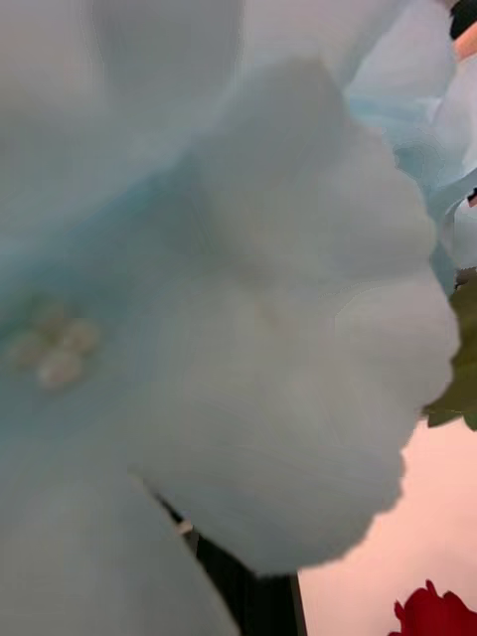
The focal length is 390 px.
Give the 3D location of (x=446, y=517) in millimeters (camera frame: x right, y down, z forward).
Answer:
(218, 202, 394)

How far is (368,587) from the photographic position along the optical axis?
38.8cm

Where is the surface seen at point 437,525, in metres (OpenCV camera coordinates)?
(0.208, 0.210, 0.393)

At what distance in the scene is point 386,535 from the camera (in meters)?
0.418

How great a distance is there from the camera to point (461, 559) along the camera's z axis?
1.169 ft

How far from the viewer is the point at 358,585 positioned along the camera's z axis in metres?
0.395

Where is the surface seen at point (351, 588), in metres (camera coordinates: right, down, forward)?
(0.121, 0.277, 0.397)

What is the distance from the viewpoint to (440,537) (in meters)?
0.383

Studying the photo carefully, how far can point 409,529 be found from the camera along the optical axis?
40.7cm

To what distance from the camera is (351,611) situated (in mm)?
380

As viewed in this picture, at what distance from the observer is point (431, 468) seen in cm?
44.6

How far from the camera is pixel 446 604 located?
0.951 feet
